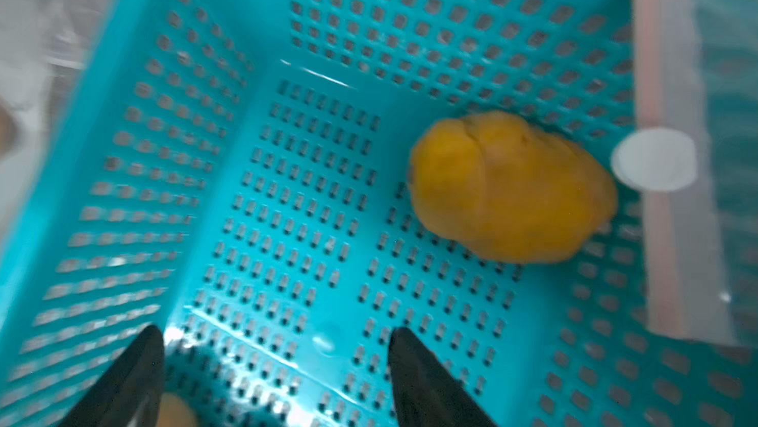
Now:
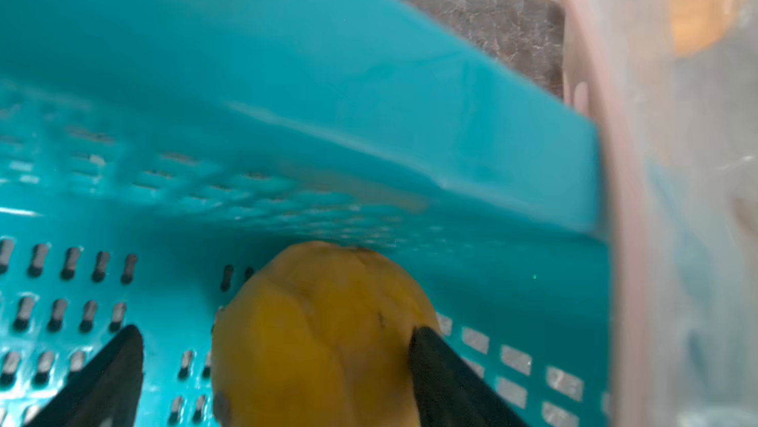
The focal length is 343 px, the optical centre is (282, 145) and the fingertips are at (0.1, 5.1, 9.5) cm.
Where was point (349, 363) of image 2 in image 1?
[488, 155]
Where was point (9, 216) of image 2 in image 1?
[327, 85]
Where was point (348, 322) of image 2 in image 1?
[494, 135]
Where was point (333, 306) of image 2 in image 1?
[485, 127]
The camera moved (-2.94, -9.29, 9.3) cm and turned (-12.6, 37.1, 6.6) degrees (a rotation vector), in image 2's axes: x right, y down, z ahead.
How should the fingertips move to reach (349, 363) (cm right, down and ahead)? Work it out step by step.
Same point in image 1: (488, 155)
Lens distortion: small
With the camera's turn undone = (488, 155) rotated by (12.6, -37.1, -6.6) degrees = (242, 71)
Shift in y = 71 − 363 = -292 px
Pixels from centre = 71 − 145 = -74 px
Depth = (focal length × move down − pixels from centre × move ahead) / shift = (343 × (-9.29) − (-74) × 9.3) / (-292) = (-3186.47 − (-688.2)) / (-292) = -2498.27 / (-292) = 8.6 cm
Right of the camera ≈ 1.7 cm
Down from the camera ≈ 5.1 cm
Offset = (right, down, depth) − fingertips = (1.7, 5.1, 8.6) − (0.1, 5.1, 9.5) = (1.6, 0.0, -0.9) cm
Is that point where the fingertips would close? yes
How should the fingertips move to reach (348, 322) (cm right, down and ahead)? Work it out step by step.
Same point in image 1: (494, 135)
Lens distortion: small
With the camera's turn undone = (494, 135) rotated by (12.6, -37.1, -6.6) degrees = (245, 53)
Shift in y = 53 − 322 = -269 px
Pixels from centre = 53 − 145 = -92 px
Depth = (focal length × move down − pixels from centre × move ahead) / shift = (343 × (-9.29) − (-92) × 9.3) / (-269) = (-3186.47 − (-855.6)) / (-269) = -2330.87 / (-269) = 8.7 cm
Right of the camera ≈ 1.7 cm
Down from the camera ≈ 4.2 cm
Offset = (right, down, depth) − fingertips = (1.7, 4.2, 8.7) − (0.1, 5.1, 9.5) = (1.6, -0.9, -0.8) cm
Is that point where the fingertips would close? maybe
